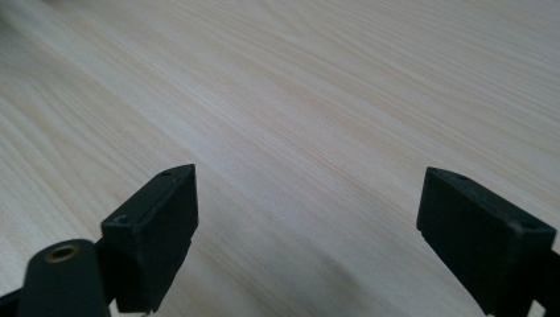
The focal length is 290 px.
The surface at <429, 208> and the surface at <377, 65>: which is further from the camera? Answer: The surface at <377, 65>
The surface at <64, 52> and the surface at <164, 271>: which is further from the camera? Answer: The surface at <64, 52>
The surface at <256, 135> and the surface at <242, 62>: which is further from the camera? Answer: The surface at <242, 62>
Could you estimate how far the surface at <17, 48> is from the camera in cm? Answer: 18.0 cm
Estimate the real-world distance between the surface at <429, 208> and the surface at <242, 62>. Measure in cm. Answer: 15.3 cm
